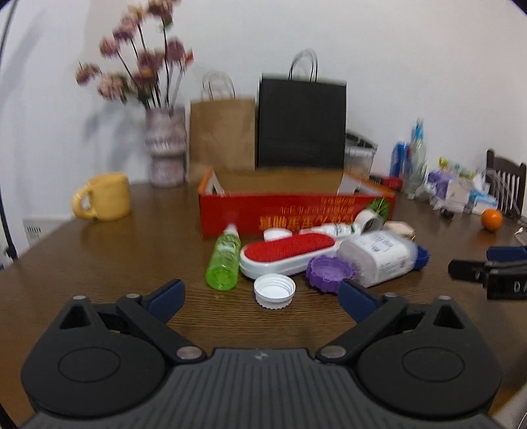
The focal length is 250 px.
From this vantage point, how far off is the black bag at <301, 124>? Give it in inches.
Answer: Roughly 25.9 inches from the viewpoint.
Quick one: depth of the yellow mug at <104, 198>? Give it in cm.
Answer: I'd say 41.7 centimeters.
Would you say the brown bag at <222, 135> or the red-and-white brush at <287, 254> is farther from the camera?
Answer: The brown bag, I'd say.
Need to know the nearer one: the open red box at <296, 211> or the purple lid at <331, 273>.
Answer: Looks like the purple lid.
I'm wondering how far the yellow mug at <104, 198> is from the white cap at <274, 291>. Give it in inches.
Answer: About 15.5 inches.
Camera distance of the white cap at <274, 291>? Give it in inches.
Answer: About 9.1 inches from the camera.
